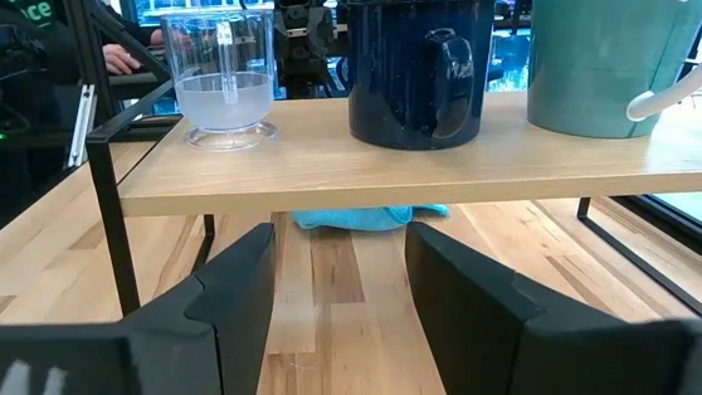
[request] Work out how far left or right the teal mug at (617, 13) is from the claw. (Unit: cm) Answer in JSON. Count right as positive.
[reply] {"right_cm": 16.6}
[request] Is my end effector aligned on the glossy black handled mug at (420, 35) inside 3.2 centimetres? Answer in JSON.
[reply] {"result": false}
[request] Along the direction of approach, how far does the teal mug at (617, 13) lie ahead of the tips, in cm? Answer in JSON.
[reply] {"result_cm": 15.0}
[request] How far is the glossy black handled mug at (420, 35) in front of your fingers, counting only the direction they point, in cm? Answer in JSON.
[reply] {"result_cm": 13.5}
